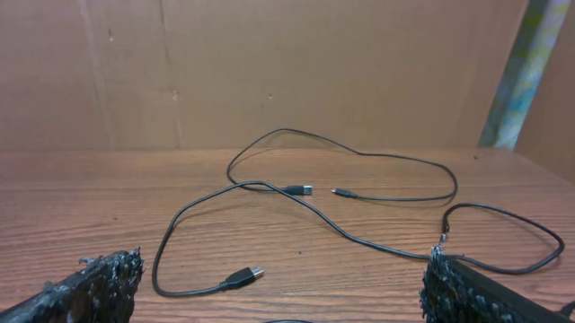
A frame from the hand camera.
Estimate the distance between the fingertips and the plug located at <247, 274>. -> about 0.24 m
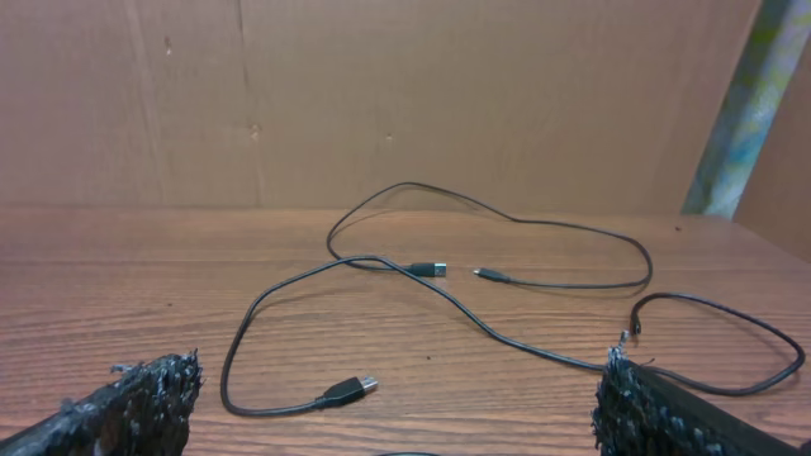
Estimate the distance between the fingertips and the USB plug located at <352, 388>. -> about 0.23 m
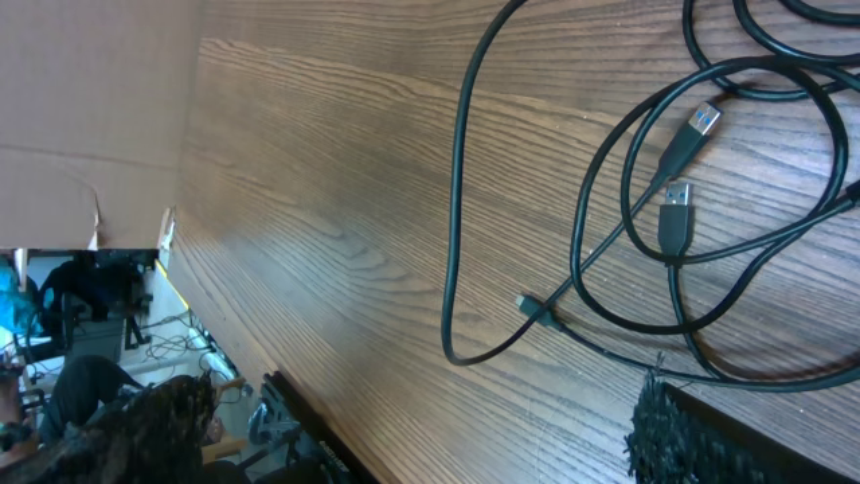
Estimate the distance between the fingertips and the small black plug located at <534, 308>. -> about 0.22 m
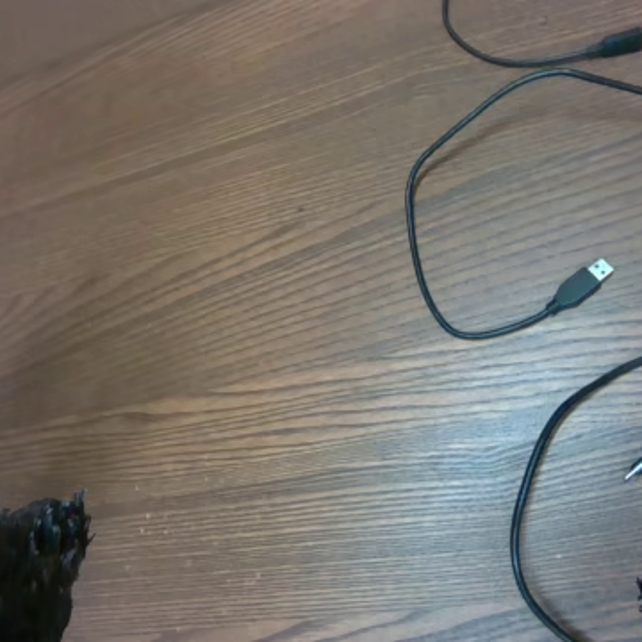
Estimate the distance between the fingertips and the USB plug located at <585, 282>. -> about 0.31 m
